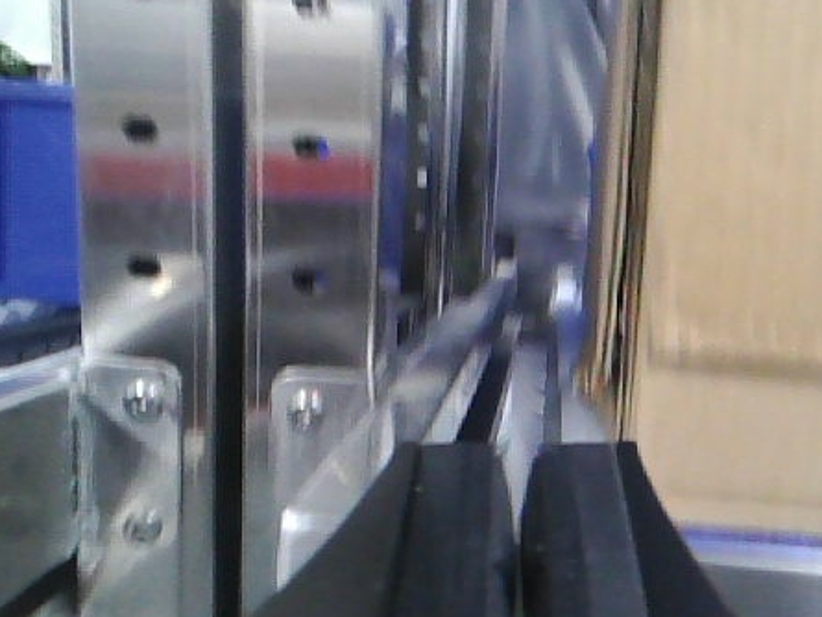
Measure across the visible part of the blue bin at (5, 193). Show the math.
True size ≈ 17.8 cm
Opposite edges: (5, 80), (5, 296)
Size in pixels = 296 - 80 = 216 px
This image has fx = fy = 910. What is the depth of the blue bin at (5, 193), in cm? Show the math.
Depth = focal length · true size / size in pixels = 910 · 17.8 / 216 = 75.0 cm
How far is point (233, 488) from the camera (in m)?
0.348
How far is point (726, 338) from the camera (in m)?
0.281
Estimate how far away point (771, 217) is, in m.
0.276
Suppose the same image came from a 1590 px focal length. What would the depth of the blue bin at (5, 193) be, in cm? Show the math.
Depth = focal length · true size / size in pixels = 1590 · 17.8 / 216 = 131.0 cm
